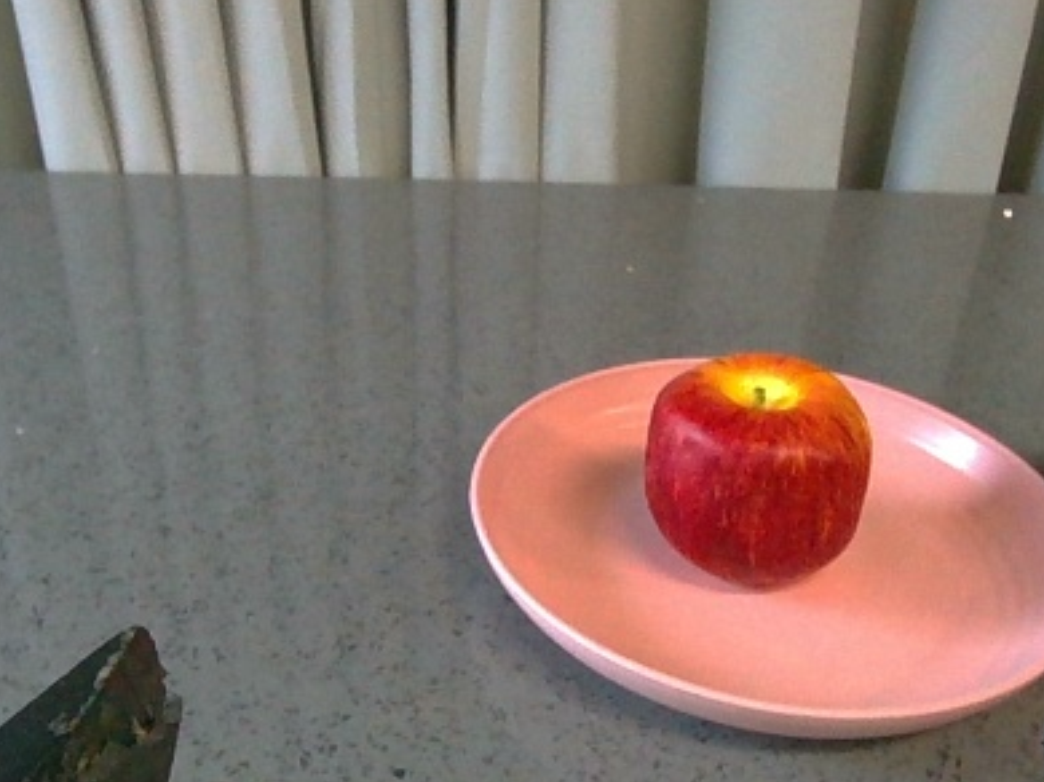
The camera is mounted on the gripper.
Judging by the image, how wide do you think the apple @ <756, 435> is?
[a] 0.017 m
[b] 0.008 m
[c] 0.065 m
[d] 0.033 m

c

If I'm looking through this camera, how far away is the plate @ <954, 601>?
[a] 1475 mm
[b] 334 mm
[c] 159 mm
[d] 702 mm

b

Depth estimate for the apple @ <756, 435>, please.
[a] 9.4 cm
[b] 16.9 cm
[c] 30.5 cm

c

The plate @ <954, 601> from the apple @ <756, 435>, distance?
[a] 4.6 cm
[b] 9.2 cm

b

